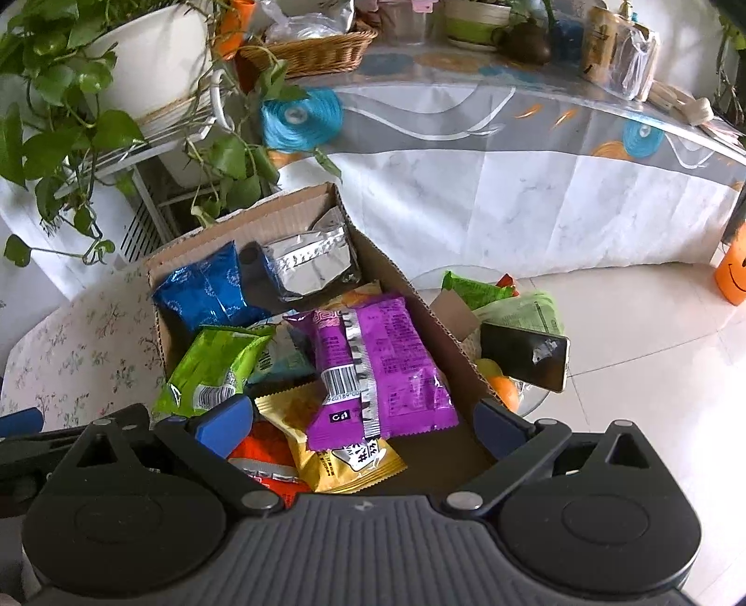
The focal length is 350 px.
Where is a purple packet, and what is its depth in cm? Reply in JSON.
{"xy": [376, 369], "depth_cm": 19.9}
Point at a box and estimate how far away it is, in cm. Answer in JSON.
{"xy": [441, 459], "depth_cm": 23.6}
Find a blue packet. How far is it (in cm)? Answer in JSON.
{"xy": [203, 291], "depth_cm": 25.9}
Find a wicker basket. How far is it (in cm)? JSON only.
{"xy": [335, 53], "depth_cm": 36.7}
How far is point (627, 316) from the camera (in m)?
0.62
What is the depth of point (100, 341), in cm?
33.5
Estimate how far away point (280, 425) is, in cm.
19.4
